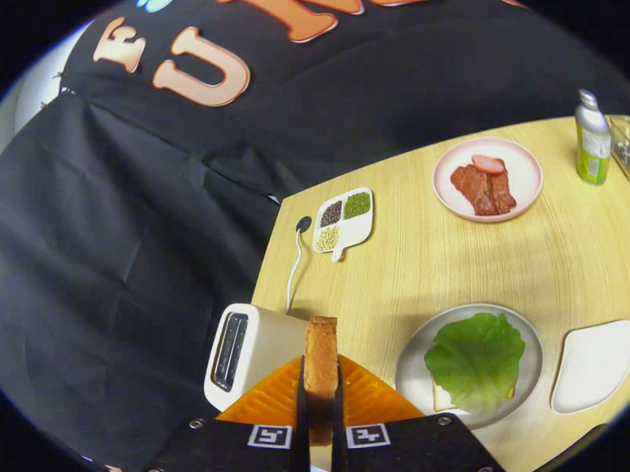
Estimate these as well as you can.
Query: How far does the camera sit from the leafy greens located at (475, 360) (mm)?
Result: 233 mm.
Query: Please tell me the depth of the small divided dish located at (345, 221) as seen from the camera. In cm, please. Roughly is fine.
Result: 56 cm.
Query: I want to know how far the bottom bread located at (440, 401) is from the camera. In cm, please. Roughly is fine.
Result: 23 cm.
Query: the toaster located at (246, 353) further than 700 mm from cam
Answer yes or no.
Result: No.
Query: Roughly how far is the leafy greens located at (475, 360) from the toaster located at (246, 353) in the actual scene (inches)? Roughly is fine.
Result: 12 in.
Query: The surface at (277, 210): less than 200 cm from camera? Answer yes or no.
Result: Yes.
